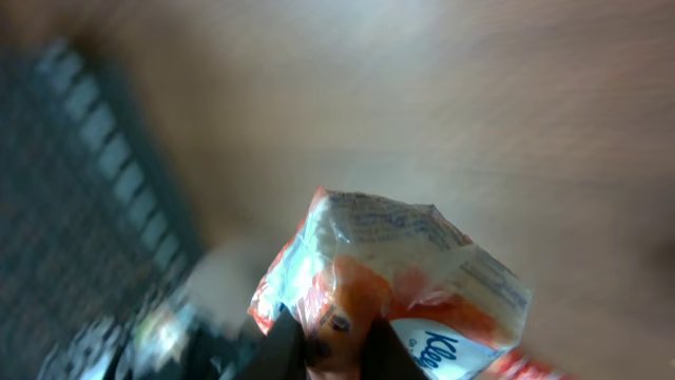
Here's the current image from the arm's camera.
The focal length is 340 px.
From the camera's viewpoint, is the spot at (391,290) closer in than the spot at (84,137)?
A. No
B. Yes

B

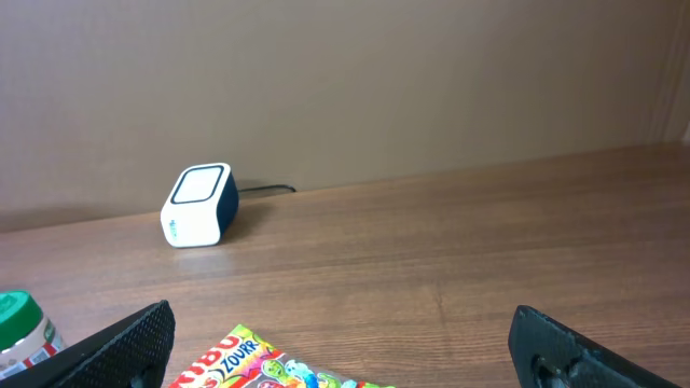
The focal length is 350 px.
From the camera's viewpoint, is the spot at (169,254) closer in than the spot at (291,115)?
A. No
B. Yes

B

